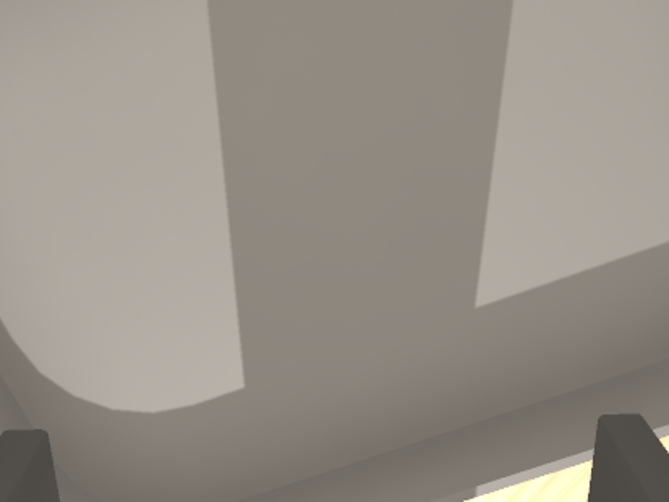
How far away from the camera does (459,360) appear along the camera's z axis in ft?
0.829

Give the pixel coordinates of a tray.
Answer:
(347,169)

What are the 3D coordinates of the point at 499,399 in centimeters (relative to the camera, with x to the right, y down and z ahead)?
(5.9, 5.3, 25.9)

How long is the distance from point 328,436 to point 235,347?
0.049 meters

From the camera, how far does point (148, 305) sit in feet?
0.791

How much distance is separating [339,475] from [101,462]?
0.284 feet

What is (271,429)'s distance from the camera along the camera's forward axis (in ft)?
0.856

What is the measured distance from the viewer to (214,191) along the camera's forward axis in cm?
22.7

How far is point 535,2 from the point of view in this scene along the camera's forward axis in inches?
8.22

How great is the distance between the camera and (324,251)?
9.29 inches

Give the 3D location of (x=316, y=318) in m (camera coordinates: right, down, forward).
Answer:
(-0.006, 0.023, 0.245)

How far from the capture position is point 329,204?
0.230 m

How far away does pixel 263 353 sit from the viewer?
24.9cm

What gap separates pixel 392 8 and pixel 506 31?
0.035 metres
